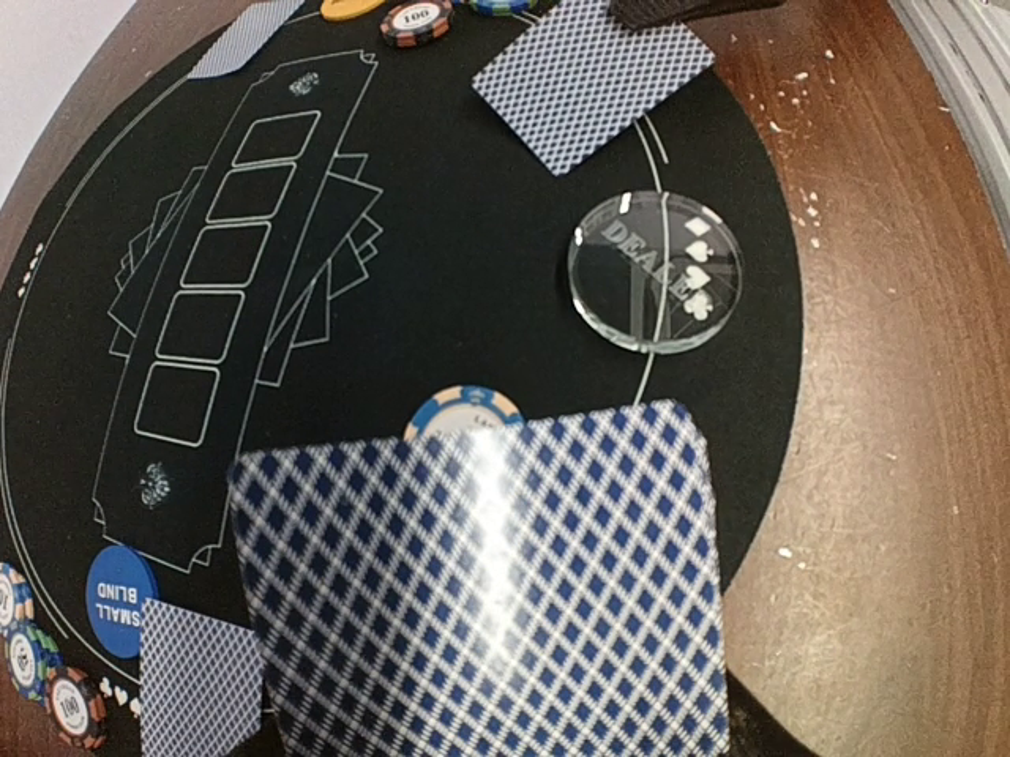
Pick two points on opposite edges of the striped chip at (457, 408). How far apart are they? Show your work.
Real size ≈ 3.1 cm
Edge pixels: (414, 415), (512, 401)
Apparent size = √((512 - 414)² + (415 - 401)²) = 99 px
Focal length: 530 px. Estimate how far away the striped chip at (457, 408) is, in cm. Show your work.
Depth = focal length × real size / apparent size = 530 × 3.1 / 99 = 16.6 cm
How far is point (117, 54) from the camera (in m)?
0.336
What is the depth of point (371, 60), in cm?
24.0
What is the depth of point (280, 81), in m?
0.250
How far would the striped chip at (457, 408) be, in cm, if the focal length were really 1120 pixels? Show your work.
Depth = focal length × real size / apparent size = 1120 × 3.1 / 99 = 35.1 cm
